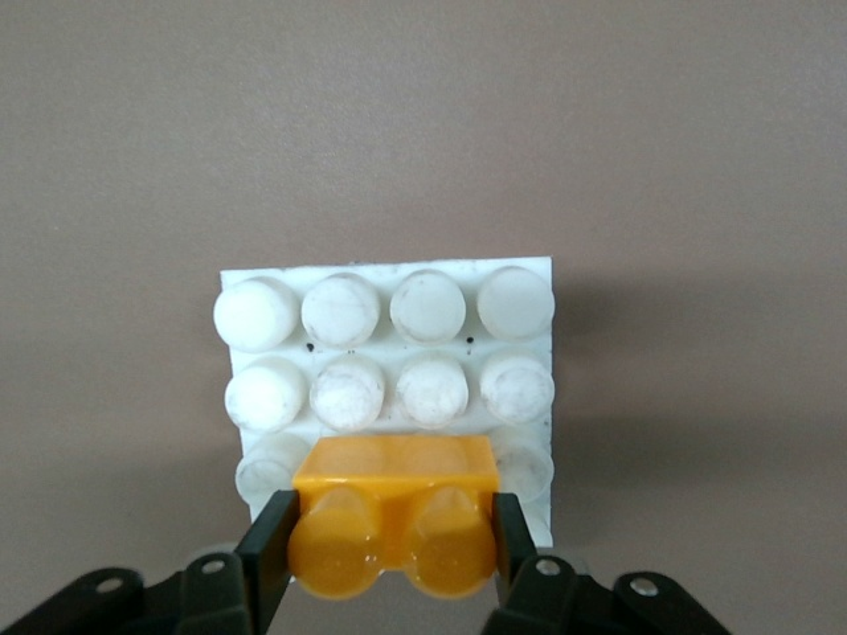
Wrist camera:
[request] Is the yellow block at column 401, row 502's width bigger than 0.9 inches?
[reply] Yes.
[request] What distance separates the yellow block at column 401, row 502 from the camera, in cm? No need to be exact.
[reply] 15 centimeters, roughly.
